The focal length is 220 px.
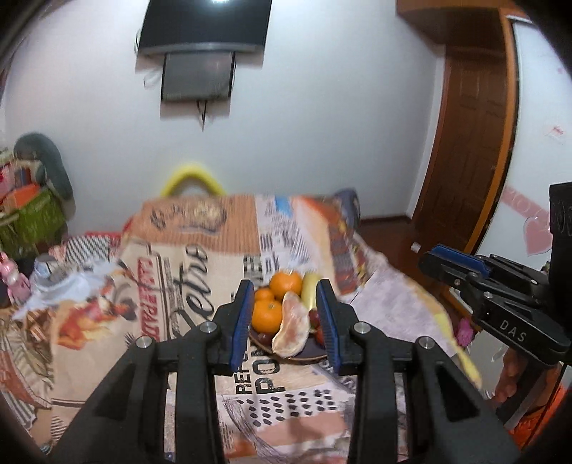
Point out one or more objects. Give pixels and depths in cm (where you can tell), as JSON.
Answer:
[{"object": "small mandarin", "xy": [264, 294], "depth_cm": 37.1}, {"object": "large orange", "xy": [266, 316], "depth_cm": 31.8}, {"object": "dark grape", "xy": [265, 337], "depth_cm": 31.2}, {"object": "printed tablecloth", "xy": [179, 286], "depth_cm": 38.3}, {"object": "peeled pomelo segment", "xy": [291, 330], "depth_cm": 30.2}, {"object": "pale green-yellow fruit", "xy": [310, 291]}]

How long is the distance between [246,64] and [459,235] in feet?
7.17

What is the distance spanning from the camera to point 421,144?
1763 mm

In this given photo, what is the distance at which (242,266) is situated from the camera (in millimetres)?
485

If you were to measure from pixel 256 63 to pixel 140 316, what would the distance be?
133.6 cm

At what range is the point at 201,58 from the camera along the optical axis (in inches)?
32.72

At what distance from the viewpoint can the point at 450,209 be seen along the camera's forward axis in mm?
1660

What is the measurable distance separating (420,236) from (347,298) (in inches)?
77.41

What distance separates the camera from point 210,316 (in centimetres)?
35.2

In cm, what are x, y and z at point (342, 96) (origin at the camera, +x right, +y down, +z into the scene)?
(38.8, -92.9, 128.6)

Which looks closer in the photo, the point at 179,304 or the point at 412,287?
the point at 179,304

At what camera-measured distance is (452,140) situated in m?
1.49

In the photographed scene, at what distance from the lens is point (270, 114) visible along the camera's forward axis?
1.21m

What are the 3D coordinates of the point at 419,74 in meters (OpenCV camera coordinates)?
(1.205, -1.417, 1.344)

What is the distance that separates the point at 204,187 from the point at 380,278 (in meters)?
1.15

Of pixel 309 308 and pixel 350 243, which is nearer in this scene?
pixel 309 308

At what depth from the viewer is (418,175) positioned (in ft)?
6.39

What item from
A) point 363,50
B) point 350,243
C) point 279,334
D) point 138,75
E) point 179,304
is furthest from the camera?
point 363,50
